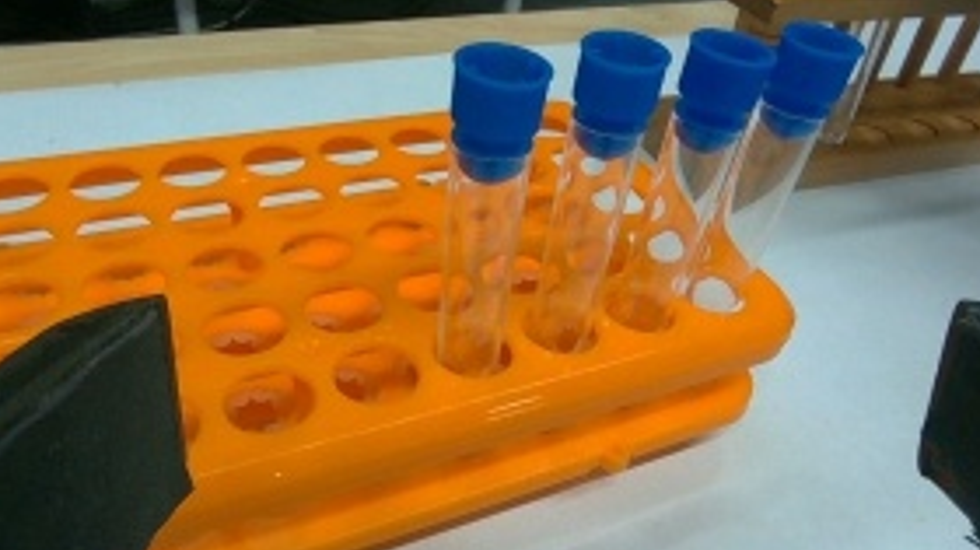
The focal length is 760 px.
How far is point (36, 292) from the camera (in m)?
0.17
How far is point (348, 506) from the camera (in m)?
0.16
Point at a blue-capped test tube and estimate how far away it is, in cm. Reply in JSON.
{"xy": [729, 61], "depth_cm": 13.8}
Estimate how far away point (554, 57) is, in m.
0.42
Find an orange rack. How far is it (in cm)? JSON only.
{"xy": [358, 446], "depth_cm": 14.9}
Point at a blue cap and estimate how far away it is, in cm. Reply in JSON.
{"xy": [502, 75], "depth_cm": 12.5}
